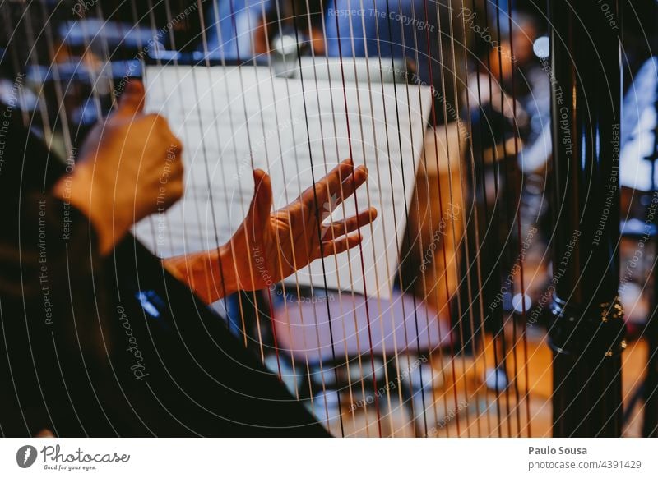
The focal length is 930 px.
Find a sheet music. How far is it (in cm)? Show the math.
Location: (289, 156)
Edges: (146, 107), (413, 178)
Size in the image = sqrt((413 - 146)**2 + (178 - 107)**2) = 276 px
Real size ~ 42.0 cm
Depth = focal length * real size / size in the image = 930 * 42.0 / 276 = 141.5 cm
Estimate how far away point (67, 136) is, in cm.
142.4
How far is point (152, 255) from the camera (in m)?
1.452
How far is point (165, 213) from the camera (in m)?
1.442
